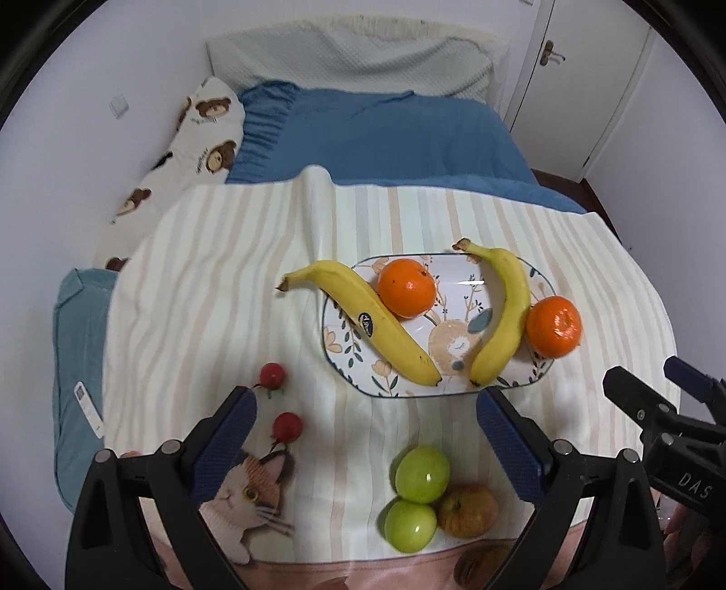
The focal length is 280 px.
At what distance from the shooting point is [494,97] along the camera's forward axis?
108.7 centimetres

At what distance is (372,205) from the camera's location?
0.349m

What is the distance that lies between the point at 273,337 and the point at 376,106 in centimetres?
120.9

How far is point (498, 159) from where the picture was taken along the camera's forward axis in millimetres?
879

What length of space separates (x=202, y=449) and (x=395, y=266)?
24.0 cm

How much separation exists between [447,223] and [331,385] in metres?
0.250

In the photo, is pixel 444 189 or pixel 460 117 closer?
pixel 444 189

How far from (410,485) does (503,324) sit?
0.187 metres

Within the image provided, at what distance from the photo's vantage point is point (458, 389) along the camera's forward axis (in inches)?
10.16

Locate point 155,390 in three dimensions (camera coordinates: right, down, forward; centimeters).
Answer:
(-23.4, 9.2, 23.7)

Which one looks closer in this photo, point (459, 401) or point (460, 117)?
point (459, 401)

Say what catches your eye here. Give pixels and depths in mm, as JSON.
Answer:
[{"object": "bear-print pillow", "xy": [199, 135], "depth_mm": 787}, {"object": "brown fruit", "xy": [468, 509], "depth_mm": 196}, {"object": "flower-patterned plate", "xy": [349, 354], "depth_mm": 289}, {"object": "blue blanket", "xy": [376, 135], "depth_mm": 923}]

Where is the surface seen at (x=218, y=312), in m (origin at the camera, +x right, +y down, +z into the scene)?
(-0.167, 0.005, 0.287)

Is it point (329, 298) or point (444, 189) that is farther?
point (444, 189)

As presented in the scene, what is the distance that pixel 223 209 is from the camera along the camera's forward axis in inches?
13.80

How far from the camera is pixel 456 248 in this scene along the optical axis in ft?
1.006

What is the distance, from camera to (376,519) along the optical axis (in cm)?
21.2

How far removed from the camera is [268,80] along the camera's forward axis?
1015 millimetres
